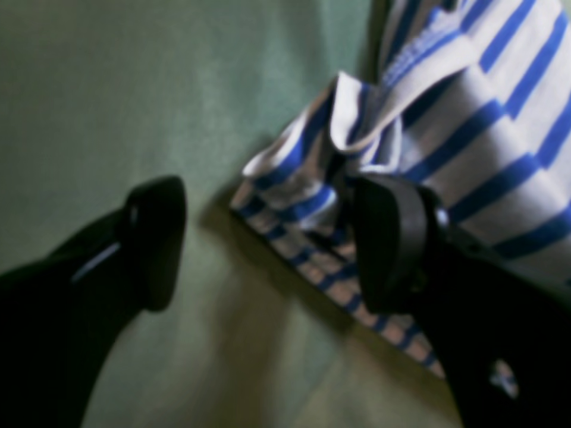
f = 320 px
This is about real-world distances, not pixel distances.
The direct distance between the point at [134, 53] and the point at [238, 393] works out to 150mm.
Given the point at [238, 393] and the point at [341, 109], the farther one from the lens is the point at [238, 393].
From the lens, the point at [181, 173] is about 133mm away.
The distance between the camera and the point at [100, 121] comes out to 124mm.
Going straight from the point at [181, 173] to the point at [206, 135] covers 19mm.
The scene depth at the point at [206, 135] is 136mm.
